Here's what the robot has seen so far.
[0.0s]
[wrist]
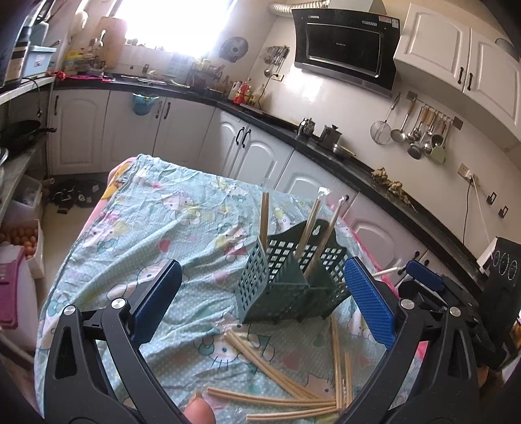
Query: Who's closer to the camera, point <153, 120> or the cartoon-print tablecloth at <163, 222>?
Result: The cartoon-print tablecloth at <163, 222>.
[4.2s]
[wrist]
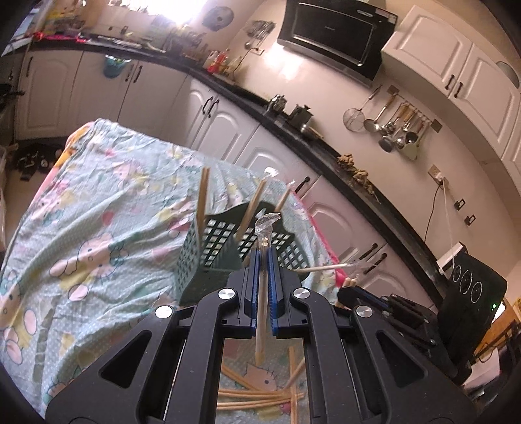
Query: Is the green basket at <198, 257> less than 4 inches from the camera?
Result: No.
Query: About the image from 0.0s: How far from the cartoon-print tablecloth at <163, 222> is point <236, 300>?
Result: Roughly 8.2 inches.
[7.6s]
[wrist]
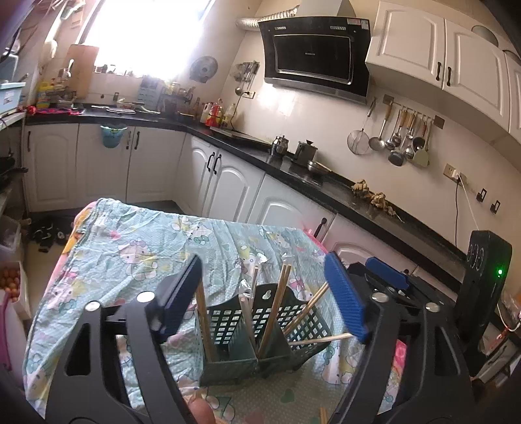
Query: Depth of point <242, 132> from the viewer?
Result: Roughly 69.0 inches.
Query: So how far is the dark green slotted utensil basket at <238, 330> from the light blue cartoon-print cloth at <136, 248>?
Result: Roughly 11.9 inches.
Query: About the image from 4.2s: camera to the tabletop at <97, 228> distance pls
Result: Roughly 9.5 inches.
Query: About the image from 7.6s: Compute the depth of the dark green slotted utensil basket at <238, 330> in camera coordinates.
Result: Roughly 9.3 inches.
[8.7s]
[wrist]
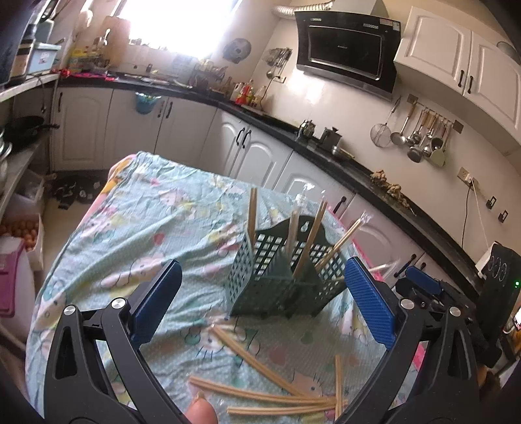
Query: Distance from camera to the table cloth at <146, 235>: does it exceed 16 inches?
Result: No.
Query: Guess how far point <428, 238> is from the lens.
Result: Roughly 21.5 inches.
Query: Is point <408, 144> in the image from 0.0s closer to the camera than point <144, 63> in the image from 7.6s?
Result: Yes.
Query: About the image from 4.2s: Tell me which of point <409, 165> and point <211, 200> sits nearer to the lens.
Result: Point <211, 200>.
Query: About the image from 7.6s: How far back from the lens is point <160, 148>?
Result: Roughly 50.3 inches.
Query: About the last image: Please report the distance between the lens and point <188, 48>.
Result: Roughly 52.5 inches.
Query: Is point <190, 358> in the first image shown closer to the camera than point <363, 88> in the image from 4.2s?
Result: Yes.
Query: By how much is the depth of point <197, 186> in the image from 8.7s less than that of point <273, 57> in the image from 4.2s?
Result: 33.0 inches.
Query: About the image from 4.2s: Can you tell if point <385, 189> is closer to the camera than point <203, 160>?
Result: No.
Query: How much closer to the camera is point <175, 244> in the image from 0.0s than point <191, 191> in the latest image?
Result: 6.5 inches.
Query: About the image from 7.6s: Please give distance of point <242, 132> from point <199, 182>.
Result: Roughly 28.7 inches.
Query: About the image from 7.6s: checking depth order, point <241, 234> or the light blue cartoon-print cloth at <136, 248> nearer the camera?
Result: The light blue cartoon-print cloth at <136, 248>.
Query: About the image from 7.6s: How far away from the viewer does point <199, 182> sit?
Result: Roughly 51.6 inches.
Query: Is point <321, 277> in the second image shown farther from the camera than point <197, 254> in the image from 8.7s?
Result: Yes.
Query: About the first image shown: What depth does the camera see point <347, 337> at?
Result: Roughly 11.5 inches.
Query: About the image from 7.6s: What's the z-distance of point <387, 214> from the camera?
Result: Roughly 36.0 inches.
